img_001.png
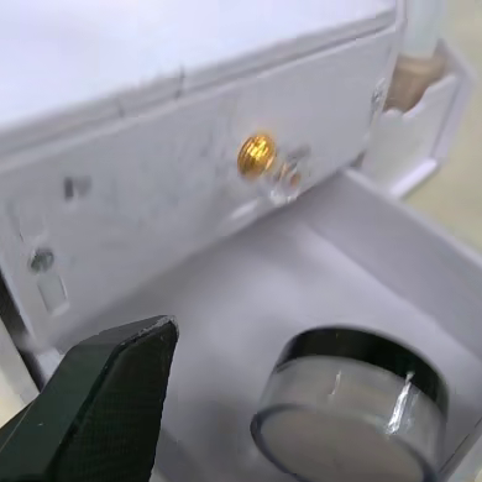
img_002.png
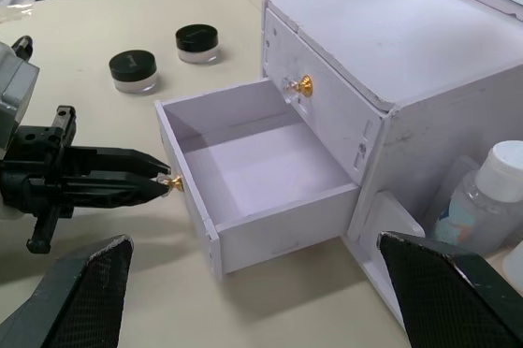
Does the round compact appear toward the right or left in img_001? Right
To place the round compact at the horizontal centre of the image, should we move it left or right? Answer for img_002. Right
